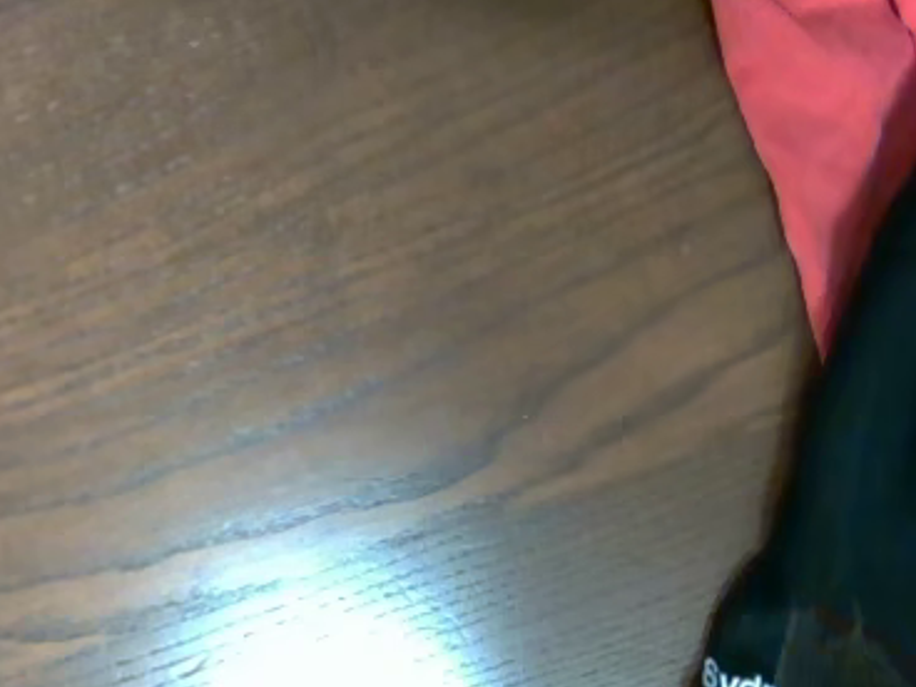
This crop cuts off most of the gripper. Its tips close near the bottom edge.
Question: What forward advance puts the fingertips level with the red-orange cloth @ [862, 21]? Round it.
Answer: 17 cm

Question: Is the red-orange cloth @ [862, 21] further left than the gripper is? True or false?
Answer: False

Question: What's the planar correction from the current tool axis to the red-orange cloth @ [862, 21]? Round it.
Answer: Right 13 cm, up 7 cm

